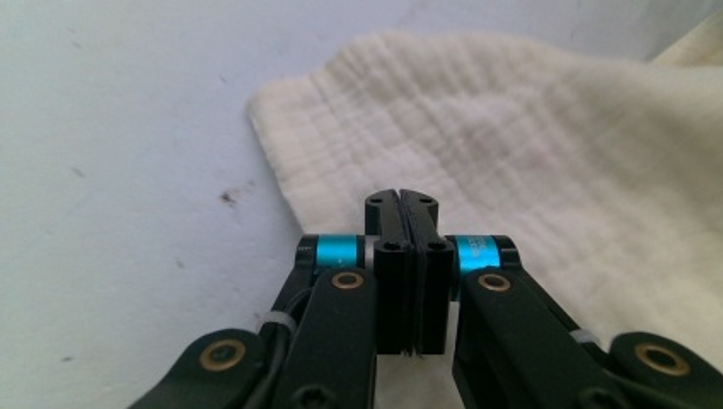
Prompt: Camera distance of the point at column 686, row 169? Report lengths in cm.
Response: About 12.3 cm.

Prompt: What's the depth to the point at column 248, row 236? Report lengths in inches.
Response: The point at column 248, row 236 sits about 5.0 in away.

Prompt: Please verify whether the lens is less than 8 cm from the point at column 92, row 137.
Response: no

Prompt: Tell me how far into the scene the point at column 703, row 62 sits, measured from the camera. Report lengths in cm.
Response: 16.2 cm or so.

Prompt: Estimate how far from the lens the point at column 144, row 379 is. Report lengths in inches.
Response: The point at column 144, row 379 sits about 4.2 in away.

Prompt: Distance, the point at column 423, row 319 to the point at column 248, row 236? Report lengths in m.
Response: roughly 0.071 m

